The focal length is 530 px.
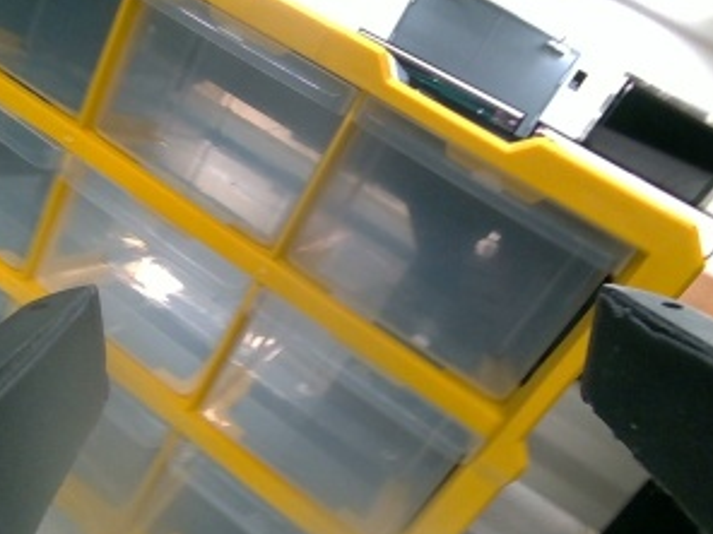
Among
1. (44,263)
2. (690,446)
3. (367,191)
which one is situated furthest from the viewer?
(44,263)

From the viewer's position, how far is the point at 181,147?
243mm

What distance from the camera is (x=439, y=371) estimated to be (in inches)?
8.96

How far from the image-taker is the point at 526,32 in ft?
9.152

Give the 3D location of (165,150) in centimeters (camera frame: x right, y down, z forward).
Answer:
(-9.3, -5.7, 24.5)

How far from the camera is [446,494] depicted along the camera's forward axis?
0.232 meters

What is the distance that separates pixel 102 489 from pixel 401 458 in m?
0.182

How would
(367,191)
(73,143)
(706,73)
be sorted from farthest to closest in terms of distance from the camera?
(706,73) → (73,143) → (367,191)

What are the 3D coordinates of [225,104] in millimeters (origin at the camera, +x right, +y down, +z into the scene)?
(-60, -74, 233)

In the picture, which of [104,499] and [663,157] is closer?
[104,499]

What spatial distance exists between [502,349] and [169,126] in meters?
0.181

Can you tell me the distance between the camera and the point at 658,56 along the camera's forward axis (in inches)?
112.66

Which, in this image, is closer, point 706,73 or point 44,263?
point 44,263

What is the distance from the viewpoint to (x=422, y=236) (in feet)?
0.726

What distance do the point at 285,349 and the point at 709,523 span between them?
190 mm

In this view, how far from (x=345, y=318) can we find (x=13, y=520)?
17.3 centimetres

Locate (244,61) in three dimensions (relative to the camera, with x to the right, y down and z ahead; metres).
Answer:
(-0.049, -0.090, 0.223)

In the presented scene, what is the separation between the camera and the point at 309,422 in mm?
251

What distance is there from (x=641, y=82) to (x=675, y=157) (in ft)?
1.524

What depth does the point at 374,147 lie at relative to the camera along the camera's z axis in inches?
8.59

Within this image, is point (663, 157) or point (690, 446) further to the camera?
point (663, 157)

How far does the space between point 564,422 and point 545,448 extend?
0.095 metres

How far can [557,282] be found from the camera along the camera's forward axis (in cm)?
21.0
